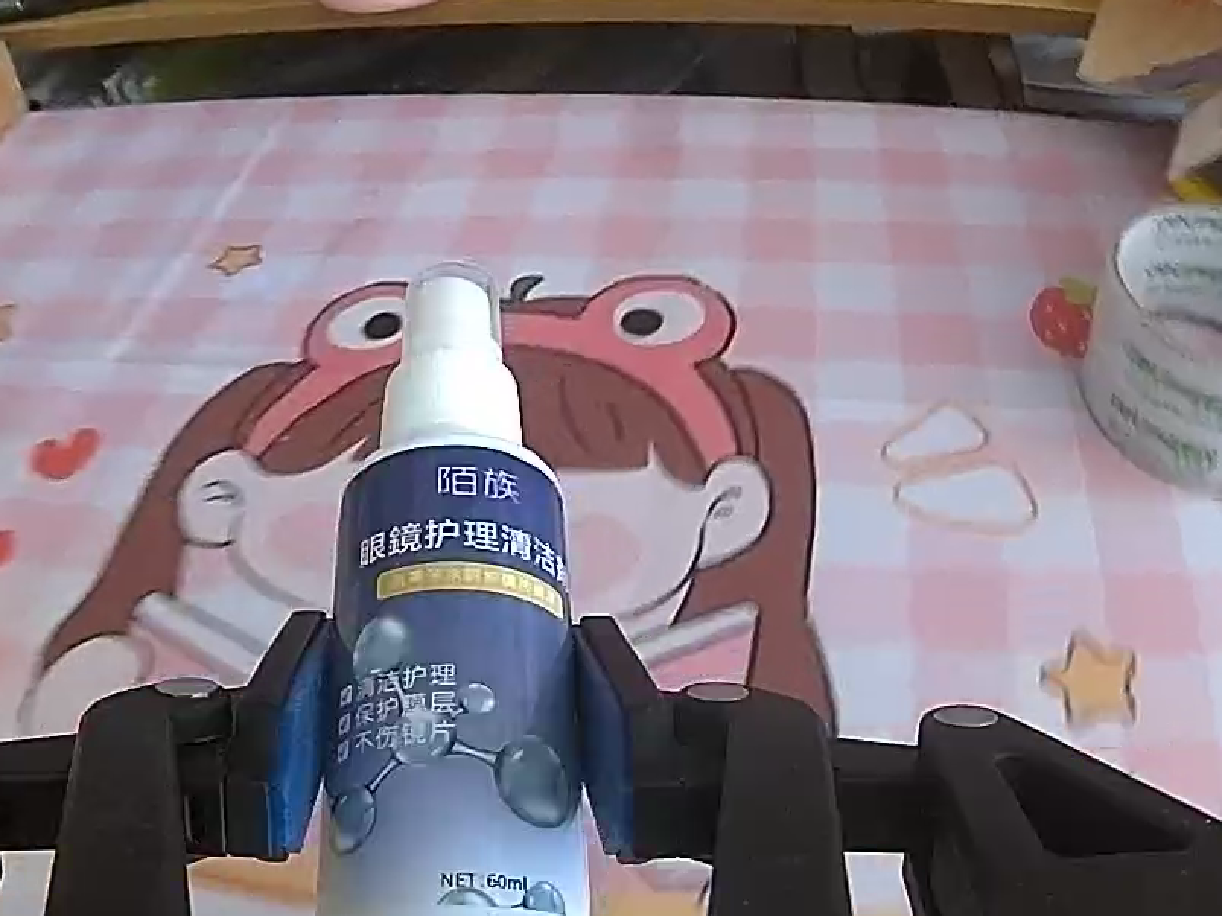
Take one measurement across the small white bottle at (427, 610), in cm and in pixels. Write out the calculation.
Physical size ~ 2.6 cm
Opposite edges: (335, 610), (568, 610)
Size in the image = 568 - 335 = 233 px
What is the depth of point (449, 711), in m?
0.111
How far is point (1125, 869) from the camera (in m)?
0.061
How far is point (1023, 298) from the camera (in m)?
0.335
